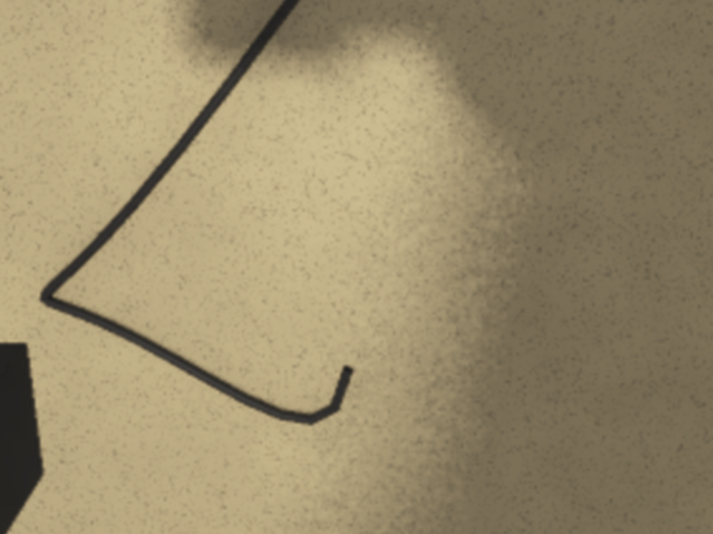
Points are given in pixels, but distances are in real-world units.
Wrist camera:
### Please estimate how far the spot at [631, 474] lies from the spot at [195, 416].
Roughly 0.174 m

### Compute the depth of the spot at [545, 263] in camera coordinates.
Roughly 0.378 m

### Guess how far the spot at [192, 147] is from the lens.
Roughly 0.384 m

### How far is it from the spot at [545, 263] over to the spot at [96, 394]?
Roughly 0.188 m

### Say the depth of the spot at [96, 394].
Roughly 0.432 m

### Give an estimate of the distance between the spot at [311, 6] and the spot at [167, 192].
Roughly 0.091 m

